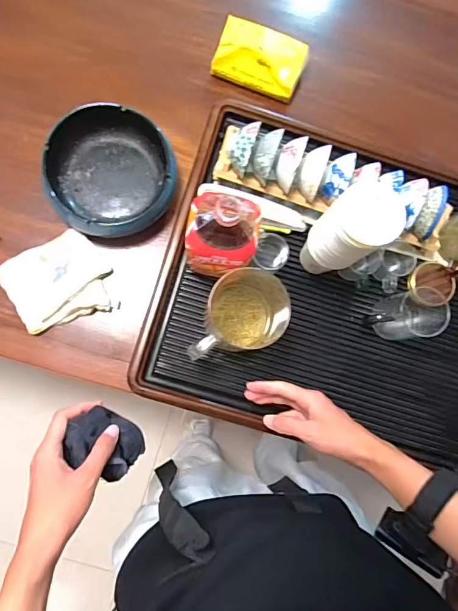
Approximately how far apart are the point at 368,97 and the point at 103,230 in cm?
60.9

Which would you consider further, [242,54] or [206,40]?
[206,40]

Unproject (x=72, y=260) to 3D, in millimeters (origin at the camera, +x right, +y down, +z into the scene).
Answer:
(-246, -70, 677)

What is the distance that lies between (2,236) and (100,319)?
199 mm

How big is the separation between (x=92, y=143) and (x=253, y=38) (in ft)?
1.04

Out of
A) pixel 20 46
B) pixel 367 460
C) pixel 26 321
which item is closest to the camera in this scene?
pixel 367 460

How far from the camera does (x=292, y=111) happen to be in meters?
0.81

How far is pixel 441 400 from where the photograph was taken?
2.296 feet

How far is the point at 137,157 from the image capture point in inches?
28.13

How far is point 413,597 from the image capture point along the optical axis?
15.03 inches

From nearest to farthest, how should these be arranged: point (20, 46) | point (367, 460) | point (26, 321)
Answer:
1. point (367, 460)
2. point (26, 321)
3. point (20, 46)

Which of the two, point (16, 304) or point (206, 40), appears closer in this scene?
point (16, 304)

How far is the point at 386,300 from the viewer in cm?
69.4

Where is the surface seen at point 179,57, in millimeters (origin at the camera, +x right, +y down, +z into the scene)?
(-91, -453, 786)

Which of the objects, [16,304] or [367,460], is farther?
[16,304]

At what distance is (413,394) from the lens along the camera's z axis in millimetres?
701

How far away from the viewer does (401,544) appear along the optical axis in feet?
1.43

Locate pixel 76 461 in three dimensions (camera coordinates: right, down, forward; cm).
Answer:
(-15.1, 15.5, 42.7)

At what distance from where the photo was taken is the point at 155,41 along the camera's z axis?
2.588 ft

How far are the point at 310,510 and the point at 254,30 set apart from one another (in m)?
0.73

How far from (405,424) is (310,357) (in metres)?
0.19

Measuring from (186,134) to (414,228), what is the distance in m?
0.41

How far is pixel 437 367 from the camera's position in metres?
0.70
